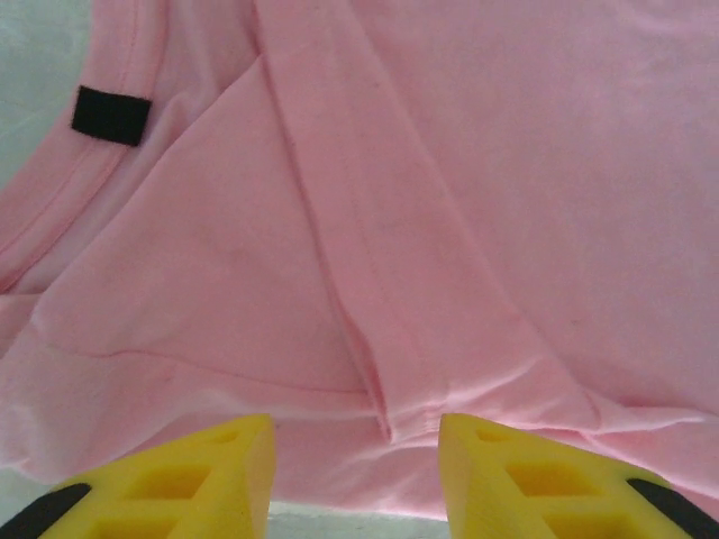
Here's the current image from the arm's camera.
Q1. For the small black neck tag, what's the left/right correction for the gripper, in metres? Use a full sentence.
A1. Relative to the jaws, the side-to-side position of the small black neck tag is 0.082 m to the left.

Q2. What is the forward (approach-axis) distance from the jaw tips to the small black neck tag, in metres? Use a full sentence.
A2. Looking down the gripper's axis, the fingertips are behind the small black neck tag by 0.087 m.

